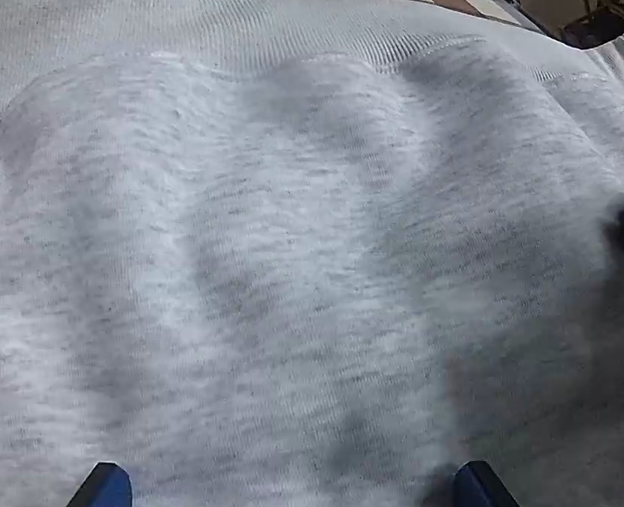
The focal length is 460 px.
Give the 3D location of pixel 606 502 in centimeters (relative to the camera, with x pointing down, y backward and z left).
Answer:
(6.5, -9.8, -8.7)

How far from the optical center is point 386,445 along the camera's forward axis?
0.107 metres

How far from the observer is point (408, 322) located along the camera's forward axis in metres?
0.121

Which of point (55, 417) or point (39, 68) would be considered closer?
point (55, 417)

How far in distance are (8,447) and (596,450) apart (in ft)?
0.533

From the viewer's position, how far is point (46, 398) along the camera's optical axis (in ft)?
0.325

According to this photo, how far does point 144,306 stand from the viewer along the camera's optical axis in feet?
0.363

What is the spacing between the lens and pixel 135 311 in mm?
110

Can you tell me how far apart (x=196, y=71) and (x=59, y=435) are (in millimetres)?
130

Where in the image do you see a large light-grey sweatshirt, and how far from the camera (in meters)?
(213, 256), 0.122 meters

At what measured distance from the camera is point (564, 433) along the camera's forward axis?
111mm

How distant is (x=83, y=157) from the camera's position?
4.91 inches

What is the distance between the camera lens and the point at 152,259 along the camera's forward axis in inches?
4.59

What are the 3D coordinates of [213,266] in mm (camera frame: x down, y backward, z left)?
(3, -120, 26)

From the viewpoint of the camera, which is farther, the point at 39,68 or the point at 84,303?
the point at 39,68

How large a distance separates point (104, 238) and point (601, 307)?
0.481ft
